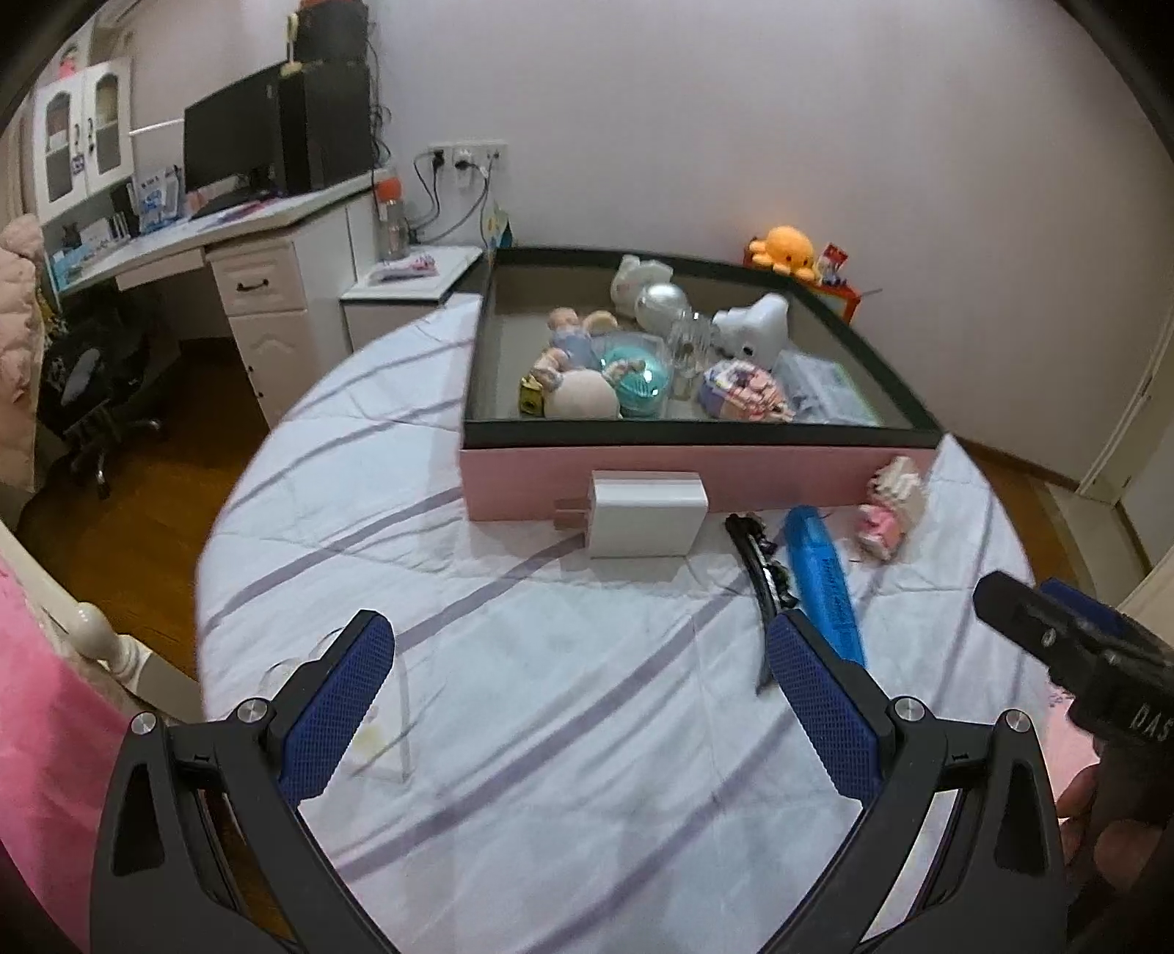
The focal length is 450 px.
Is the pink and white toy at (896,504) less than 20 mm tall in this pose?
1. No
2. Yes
1
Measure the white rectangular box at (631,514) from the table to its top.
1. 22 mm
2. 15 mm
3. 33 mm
3
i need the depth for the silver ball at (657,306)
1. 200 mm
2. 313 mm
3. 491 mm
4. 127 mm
2
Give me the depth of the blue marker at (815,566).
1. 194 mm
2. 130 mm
1
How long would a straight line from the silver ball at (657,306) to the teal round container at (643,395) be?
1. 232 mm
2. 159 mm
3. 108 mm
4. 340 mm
3
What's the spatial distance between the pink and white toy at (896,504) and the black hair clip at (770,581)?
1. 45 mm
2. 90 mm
2
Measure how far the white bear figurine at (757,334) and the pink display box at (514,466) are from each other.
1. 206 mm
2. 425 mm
1
